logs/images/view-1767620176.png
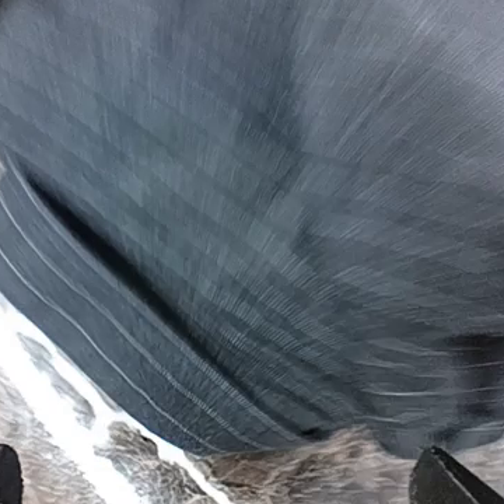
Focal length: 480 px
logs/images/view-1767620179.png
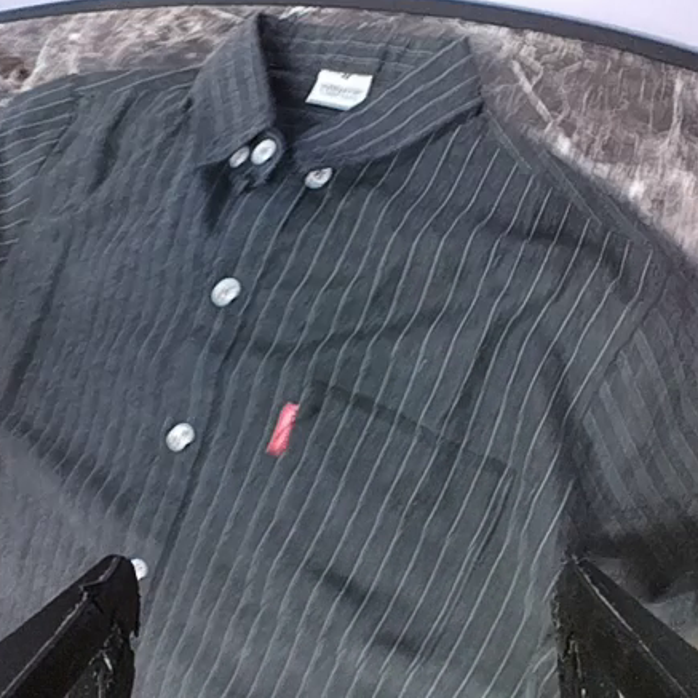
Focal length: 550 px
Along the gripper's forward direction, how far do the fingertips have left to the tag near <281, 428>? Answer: 15.2 centimetres
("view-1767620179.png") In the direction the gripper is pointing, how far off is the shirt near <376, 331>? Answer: 17.2 centimetres
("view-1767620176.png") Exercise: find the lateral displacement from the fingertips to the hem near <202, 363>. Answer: 0.5 centimetres to the left
